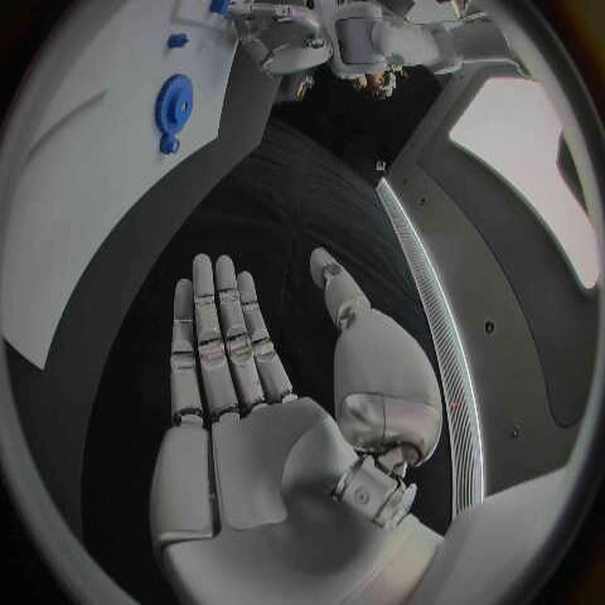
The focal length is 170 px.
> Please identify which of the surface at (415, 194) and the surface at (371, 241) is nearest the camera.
The surface at (371, 241).
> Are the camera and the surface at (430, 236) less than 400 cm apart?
Yes.
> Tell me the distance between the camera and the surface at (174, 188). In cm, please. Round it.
Approx. 21 cm.
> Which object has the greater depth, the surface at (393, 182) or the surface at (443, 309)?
The surface at (393, 182).
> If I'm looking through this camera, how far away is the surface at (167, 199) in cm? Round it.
Approx. 20 cm.
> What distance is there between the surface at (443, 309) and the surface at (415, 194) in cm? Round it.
Approx. 148 cm.
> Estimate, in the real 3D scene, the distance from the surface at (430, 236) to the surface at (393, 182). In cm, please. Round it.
Approx. 146 cm.
